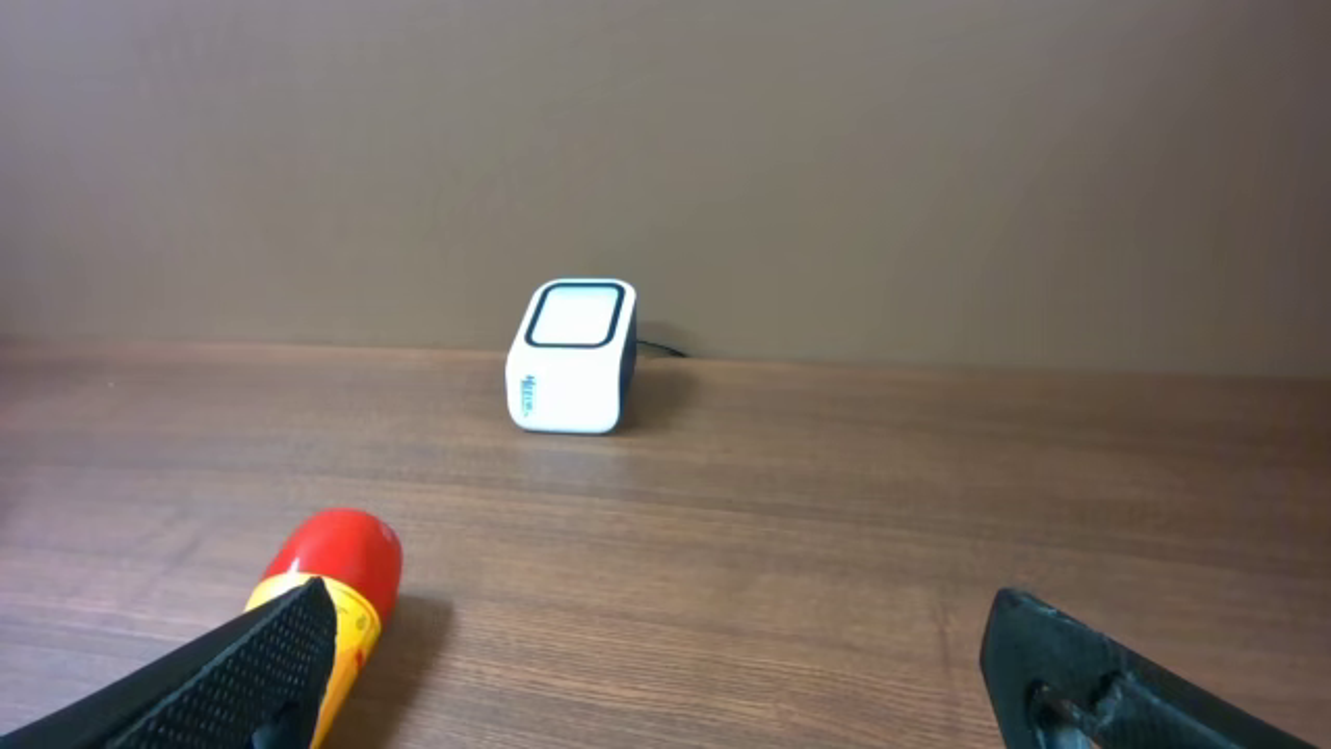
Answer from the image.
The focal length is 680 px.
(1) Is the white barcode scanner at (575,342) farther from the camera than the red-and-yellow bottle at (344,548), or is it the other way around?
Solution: the white barcode scanner
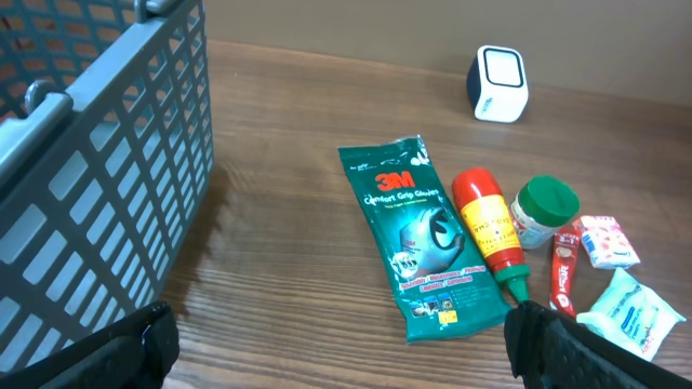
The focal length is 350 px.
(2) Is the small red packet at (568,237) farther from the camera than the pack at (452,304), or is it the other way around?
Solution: the small red packet
